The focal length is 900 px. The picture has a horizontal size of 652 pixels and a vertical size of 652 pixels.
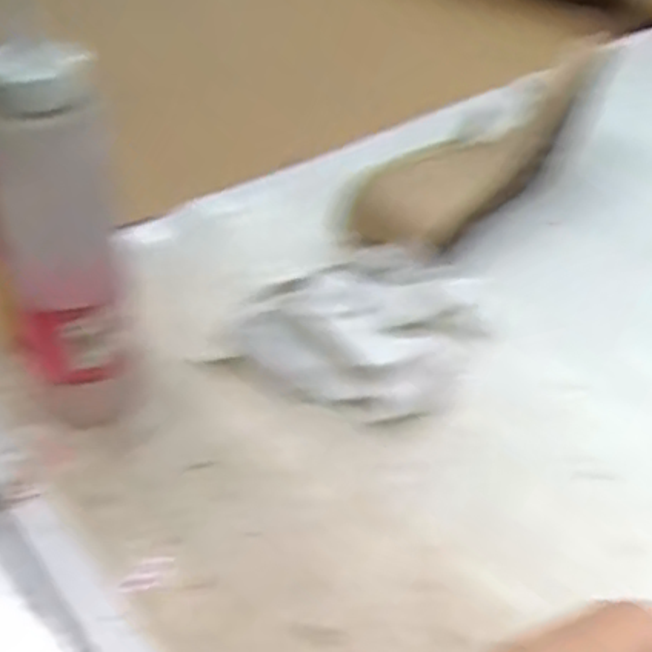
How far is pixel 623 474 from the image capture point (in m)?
0.475

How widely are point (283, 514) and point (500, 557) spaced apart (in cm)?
10.6

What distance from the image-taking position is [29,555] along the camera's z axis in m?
0.429

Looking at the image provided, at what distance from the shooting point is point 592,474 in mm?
471

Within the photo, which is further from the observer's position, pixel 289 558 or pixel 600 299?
pixel 600 299

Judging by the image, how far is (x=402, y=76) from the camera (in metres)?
1.071

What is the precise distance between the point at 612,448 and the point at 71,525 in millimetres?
285

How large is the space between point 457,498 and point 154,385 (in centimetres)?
18.0

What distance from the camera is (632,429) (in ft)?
1.632

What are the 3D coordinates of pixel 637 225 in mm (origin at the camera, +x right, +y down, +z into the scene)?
(221, -71, 638)

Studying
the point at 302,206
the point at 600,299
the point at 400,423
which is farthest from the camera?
the point at 302,206

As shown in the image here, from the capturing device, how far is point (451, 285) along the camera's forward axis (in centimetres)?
55.8

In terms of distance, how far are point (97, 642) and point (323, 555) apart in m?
0.107

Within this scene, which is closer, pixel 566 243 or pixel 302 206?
pixel 566 243

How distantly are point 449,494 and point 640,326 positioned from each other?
0.636 ft

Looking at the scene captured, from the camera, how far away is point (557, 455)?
1.557ft

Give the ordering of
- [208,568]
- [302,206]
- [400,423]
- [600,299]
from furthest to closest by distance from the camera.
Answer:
[302,206] → [600,299] → [400,423] → [208,568]

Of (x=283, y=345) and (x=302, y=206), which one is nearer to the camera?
(x=283, y=345)

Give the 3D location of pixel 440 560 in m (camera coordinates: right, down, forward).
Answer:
(0.054, 0.111, 0.423)

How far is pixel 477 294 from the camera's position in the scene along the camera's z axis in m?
0.553

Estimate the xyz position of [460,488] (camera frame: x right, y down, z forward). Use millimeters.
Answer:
(68, 82, 453)

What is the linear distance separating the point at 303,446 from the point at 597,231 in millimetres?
284

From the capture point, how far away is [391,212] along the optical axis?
1.862ft
